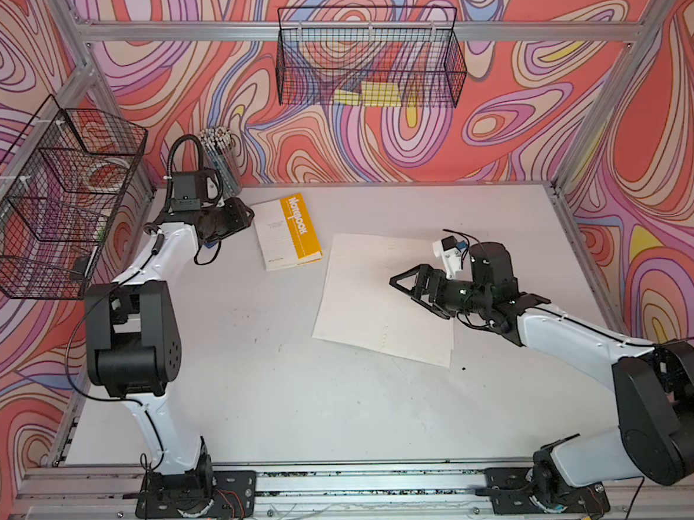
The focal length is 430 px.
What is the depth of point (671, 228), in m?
0.86
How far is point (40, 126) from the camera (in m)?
0.79
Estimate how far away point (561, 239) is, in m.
1.12
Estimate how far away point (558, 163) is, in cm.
121.9
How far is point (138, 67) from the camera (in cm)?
98.4
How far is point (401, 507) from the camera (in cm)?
74.0
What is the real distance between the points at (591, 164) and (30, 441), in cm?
139.0
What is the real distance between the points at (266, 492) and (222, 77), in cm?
86.7
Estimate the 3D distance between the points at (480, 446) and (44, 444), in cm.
81.9
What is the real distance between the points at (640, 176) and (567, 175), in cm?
28.3
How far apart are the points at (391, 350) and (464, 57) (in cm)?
68.1
